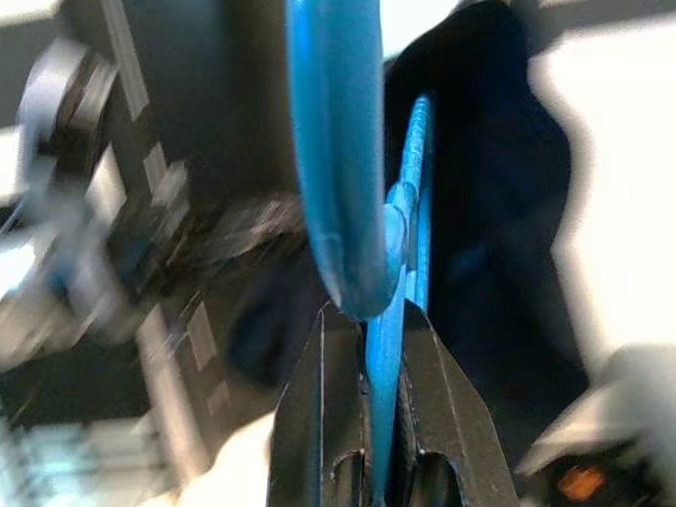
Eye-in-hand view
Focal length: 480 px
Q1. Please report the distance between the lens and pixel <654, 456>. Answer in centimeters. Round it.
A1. 86 cm

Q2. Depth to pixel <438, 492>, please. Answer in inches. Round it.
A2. 3 in

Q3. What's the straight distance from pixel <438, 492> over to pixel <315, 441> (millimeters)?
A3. 18 mm

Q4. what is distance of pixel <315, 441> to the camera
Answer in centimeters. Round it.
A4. 7 cm

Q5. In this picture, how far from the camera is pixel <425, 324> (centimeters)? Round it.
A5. 9 cm

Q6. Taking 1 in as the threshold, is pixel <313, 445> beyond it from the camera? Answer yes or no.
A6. Yes

